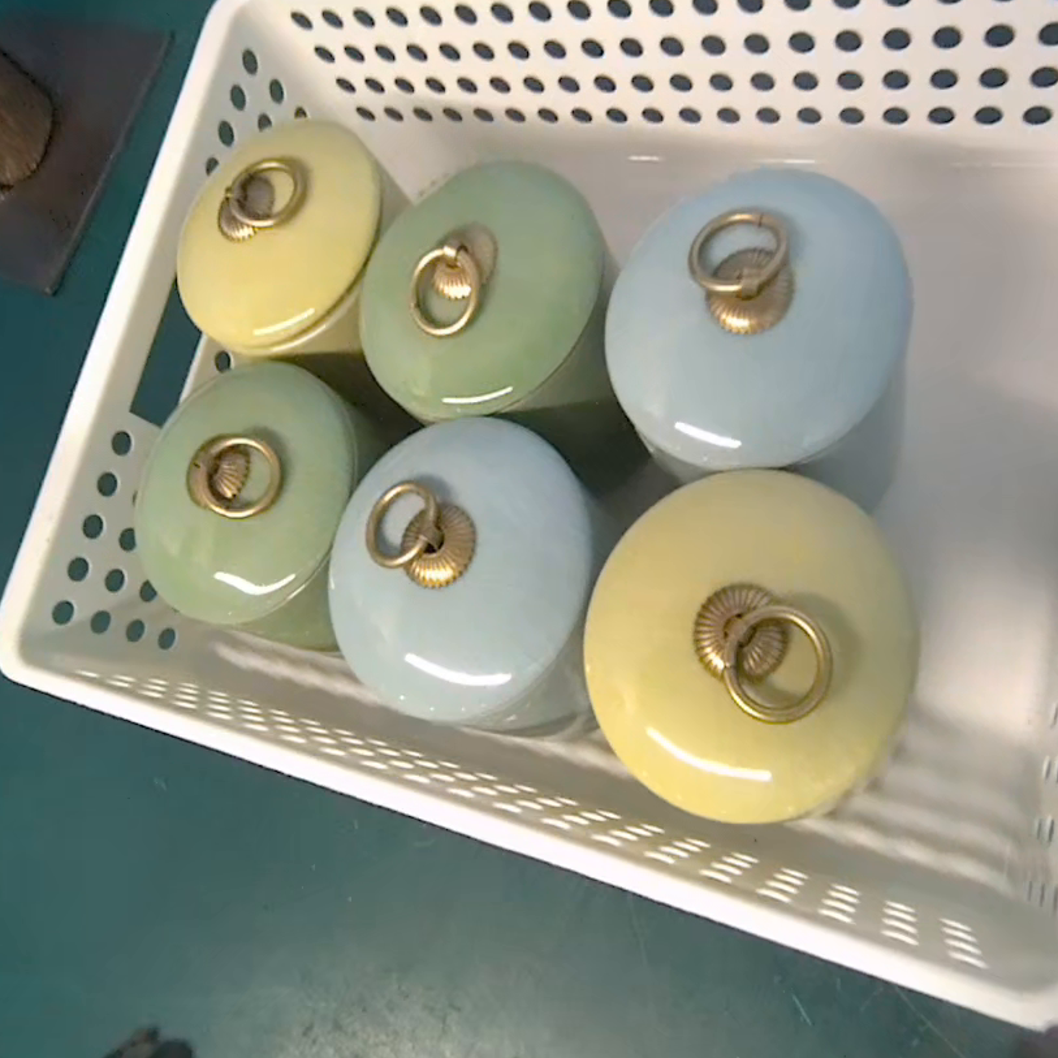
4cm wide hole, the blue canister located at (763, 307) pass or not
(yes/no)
No
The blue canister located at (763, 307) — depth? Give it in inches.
8.7in
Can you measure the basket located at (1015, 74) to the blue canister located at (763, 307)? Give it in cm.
13.2cm
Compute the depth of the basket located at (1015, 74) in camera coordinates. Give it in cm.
27.2cm
